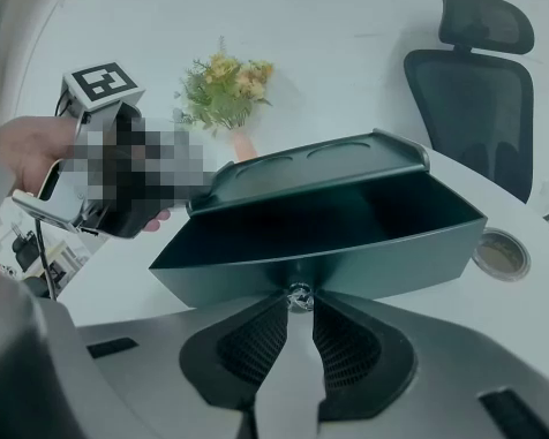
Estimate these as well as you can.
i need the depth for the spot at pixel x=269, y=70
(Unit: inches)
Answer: Roughly 14 in from the viewpoint.
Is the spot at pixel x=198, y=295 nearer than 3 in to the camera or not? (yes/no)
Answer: no
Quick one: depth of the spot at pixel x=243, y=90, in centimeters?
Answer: Depth: 34 cm.
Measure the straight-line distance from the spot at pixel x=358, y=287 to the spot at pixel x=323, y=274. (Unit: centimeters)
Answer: Around 3 cm, point to point.
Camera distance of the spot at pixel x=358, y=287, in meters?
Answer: I'd say 0.11 m.
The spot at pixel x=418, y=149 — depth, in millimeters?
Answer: Somewhere near 115 mm.
